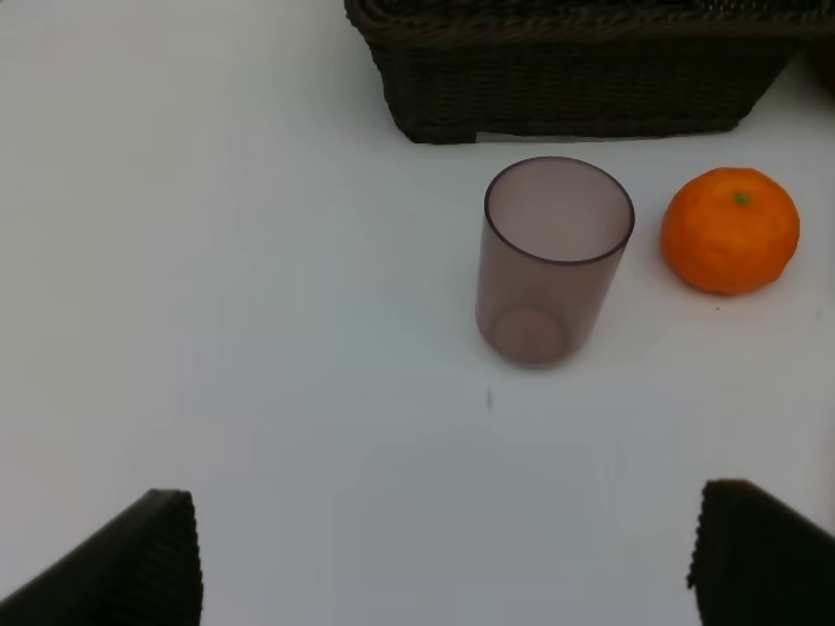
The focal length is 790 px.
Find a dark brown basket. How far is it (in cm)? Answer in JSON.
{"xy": [574, 91], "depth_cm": 49.1}
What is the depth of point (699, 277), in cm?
44.6
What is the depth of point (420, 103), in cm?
49.5
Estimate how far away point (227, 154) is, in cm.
52.3
